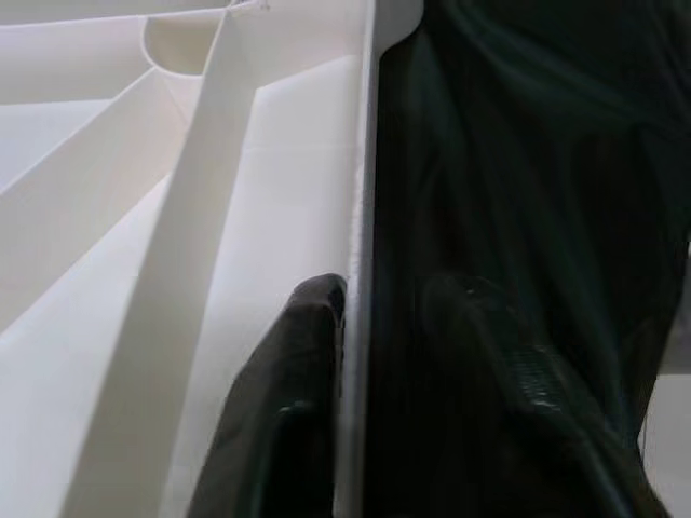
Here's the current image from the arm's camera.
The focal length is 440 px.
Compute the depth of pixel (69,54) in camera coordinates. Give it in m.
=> 0.168 meters
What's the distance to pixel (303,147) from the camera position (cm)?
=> 16.1 centimeters
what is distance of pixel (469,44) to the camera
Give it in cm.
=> 17.7 centimeters
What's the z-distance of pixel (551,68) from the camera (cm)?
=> 17.1 centimeters
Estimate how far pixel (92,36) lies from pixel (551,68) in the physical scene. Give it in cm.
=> 17.4 centimeters
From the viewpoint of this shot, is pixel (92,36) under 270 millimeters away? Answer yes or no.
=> yes
